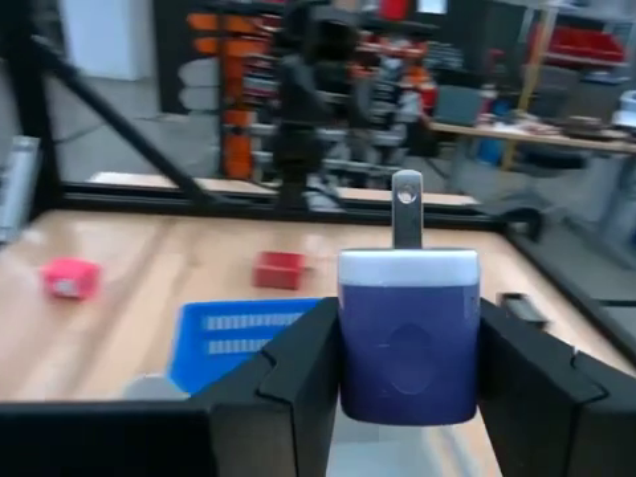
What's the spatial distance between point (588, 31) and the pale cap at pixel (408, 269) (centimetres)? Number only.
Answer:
538.5
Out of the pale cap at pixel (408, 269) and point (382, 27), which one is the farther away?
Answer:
point (382, 27)
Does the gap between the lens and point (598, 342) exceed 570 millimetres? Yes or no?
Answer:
No.
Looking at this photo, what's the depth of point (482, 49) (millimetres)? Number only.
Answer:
4225
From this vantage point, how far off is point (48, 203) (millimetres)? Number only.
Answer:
653
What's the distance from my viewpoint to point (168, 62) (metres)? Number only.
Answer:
3.853
